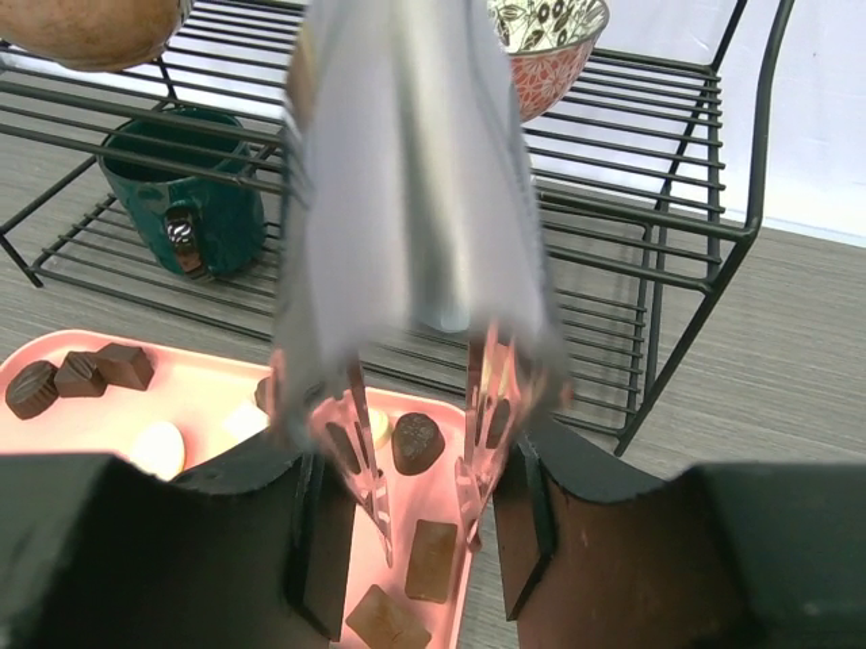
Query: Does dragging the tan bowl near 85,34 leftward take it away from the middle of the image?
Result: Yes.
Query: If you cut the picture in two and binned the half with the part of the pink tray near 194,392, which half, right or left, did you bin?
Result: Left.
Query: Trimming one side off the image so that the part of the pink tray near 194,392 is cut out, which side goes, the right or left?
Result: Left.
